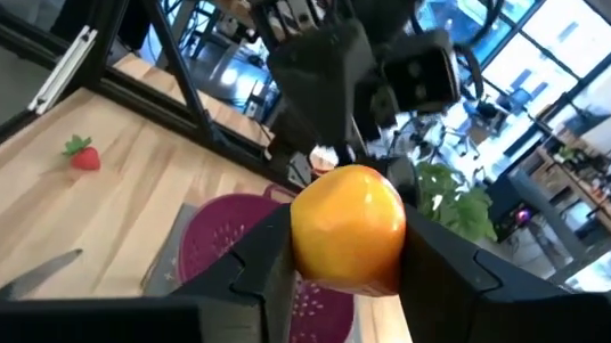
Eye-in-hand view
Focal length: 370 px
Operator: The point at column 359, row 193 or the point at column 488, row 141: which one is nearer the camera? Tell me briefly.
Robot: The point at column 359, row 193, it seems.
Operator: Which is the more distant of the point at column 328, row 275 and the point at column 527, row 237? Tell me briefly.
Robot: The point at column 527, row 237, I'd say.
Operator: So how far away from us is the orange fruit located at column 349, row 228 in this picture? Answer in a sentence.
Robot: It's 9 cm away.
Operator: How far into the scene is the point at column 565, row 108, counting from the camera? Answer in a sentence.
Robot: It's 386 cm away.
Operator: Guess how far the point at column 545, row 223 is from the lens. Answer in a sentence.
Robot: The point at column 545, row 223 sits about 324 cm away.
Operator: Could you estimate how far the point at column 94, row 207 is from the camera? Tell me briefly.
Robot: Close to 48 cm.
